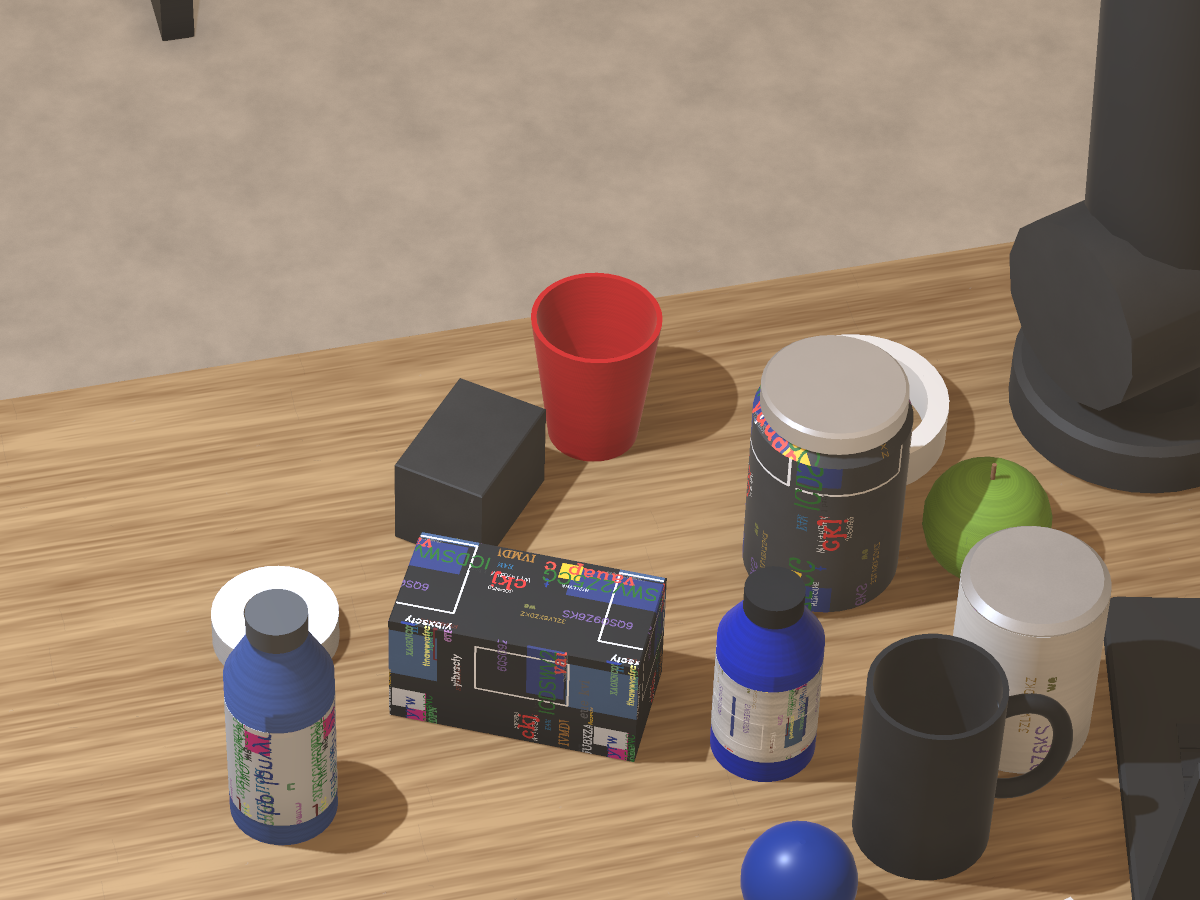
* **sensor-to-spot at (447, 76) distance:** 4.00 meters.
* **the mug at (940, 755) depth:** 2.05 meters.
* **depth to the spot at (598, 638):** 2.13 meters.
